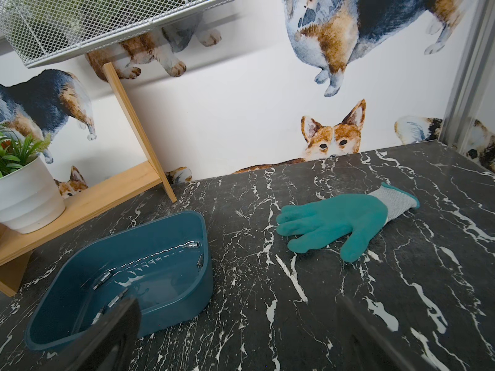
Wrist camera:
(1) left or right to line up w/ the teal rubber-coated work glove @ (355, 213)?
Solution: right
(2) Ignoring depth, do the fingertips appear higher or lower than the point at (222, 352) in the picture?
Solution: higher
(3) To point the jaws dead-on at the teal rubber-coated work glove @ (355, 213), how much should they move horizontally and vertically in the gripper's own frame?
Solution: 189 millimeters to the right, then 98 millimeters down
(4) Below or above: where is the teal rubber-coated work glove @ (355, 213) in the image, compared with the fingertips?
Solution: above
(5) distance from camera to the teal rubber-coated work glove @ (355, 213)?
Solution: 338 millimeters
